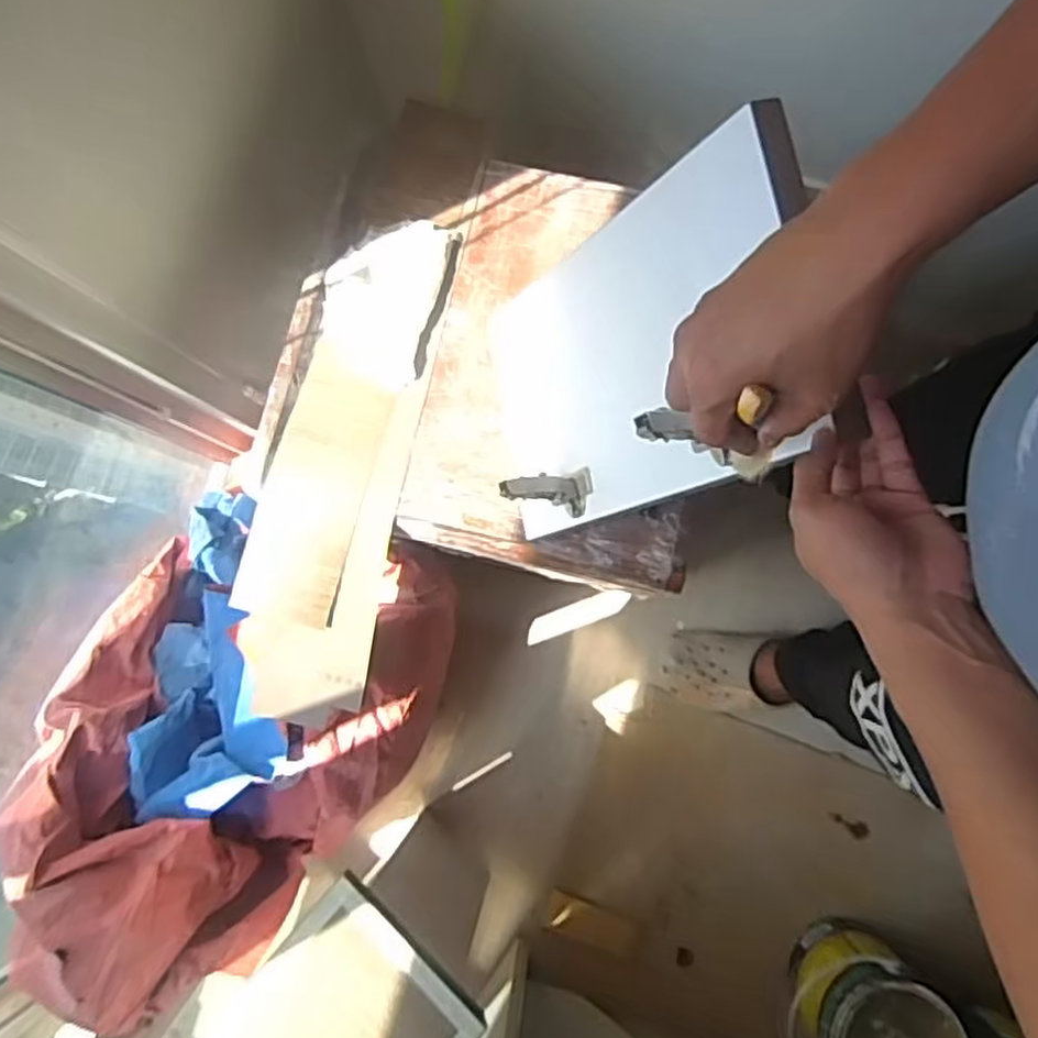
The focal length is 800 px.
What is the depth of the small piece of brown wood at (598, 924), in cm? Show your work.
Edges: (548, 908), (637, 943)
Actual size: about 14.3 cm
Size in pixels = sqrt((637 - 548)^2 + (943 - 908)^2) = 96 px
Depth = focal length * actual size / size in pixels = 800 * 14.3 / 96 = 119.2 cm
